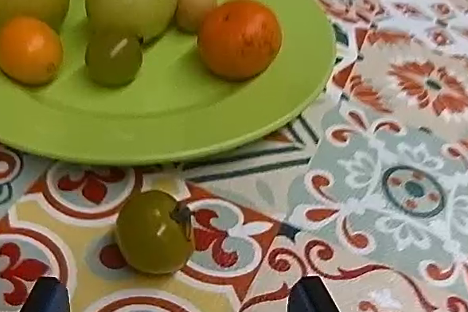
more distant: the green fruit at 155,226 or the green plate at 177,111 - The green plate.
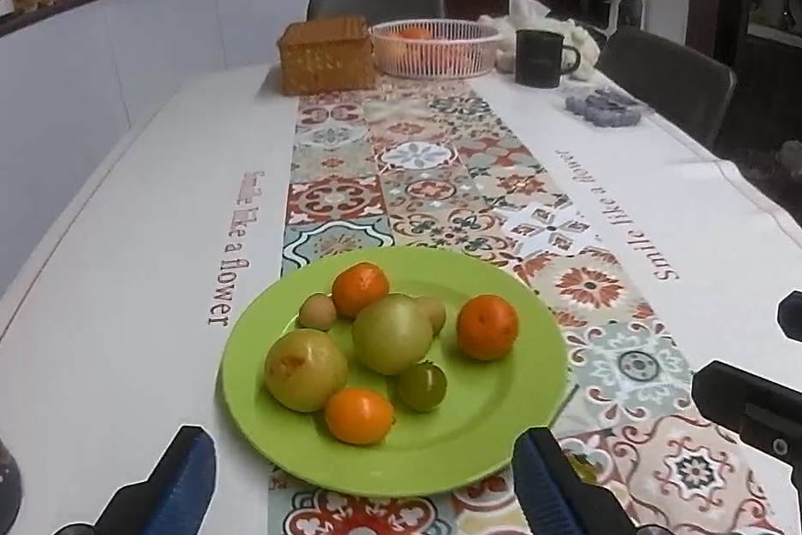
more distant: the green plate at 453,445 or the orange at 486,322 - The orange.
